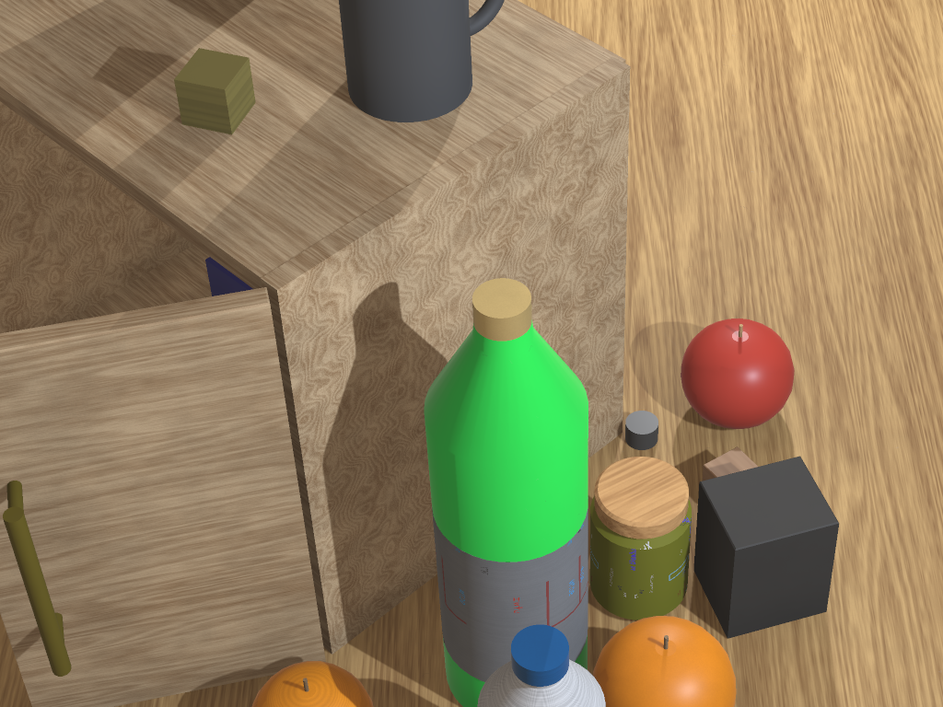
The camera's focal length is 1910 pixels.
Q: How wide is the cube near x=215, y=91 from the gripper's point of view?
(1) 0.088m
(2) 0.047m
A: 2
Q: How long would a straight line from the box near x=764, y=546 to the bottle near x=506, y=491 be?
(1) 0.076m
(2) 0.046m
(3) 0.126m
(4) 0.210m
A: 4
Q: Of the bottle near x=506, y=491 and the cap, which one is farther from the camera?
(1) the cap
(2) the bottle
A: 1
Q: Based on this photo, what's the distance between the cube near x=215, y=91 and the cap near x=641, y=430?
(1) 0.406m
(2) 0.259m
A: 1
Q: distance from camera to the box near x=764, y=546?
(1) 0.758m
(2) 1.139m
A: 2
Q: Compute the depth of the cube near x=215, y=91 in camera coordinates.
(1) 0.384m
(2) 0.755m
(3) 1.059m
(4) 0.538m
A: 3
